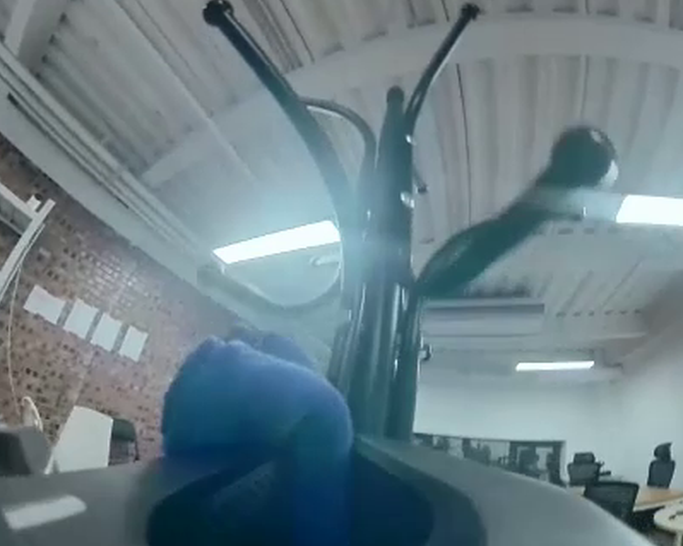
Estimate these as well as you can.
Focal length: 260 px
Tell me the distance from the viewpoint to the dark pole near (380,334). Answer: 0.13 m
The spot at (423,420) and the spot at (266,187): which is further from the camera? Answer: the spot at (423,420)
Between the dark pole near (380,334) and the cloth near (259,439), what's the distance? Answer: 0.08 m
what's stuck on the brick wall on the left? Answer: a row of white sheets
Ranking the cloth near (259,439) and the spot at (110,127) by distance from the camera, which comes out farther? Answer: the spot at (110,127)
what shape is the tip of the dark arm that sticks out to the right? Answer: it's rounded, like a ball.
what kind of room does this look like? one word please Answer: office
